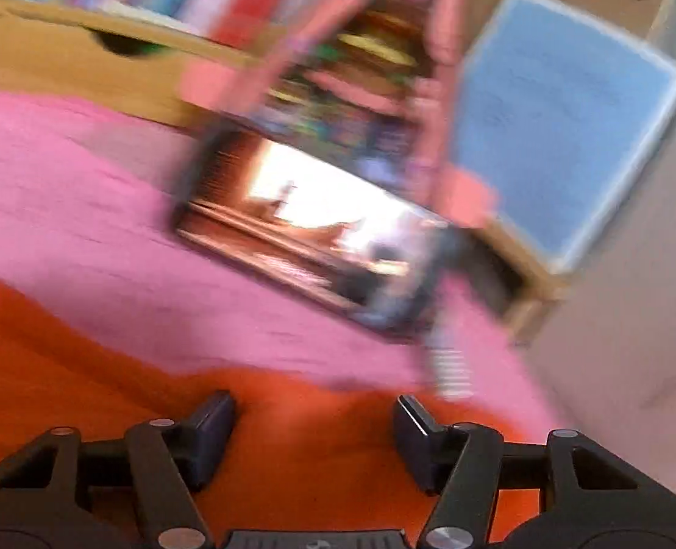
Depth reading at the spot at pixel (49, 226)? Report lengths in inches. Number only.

7.1

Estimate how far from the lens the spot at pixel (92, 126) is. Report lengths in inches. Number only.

11.2

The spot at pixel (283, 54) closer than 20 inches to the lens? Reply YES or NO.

YES

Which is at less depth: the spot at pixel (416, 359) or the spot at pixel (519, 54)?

spot at pixel (416, 359)

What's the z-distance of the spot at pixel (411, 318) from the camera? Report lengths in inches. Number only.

9.9

